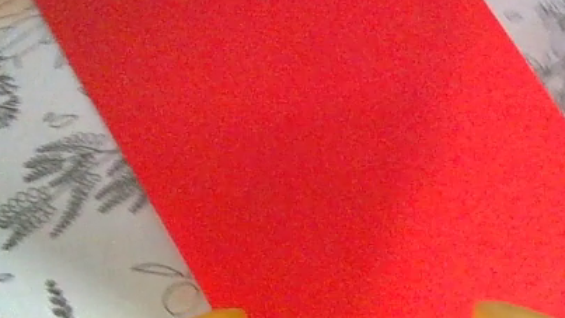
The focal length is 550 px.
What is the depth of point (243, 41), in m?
0.148
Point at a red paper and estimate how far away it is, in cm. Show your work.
Location: (361, 168)
Edge pixels: (165, 219), (491, 15)
Size in pixels = sqrt((491 - 165)**2 + (219 - 15)**2) = 385 px
Real size ~ 10.3 cm
Depth = focal length * real size / size in pixels = 550 * 10.3 / 385 = 14.7 cm
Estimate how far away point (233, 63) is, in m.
0.147
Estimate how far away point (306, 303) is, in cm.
13.9
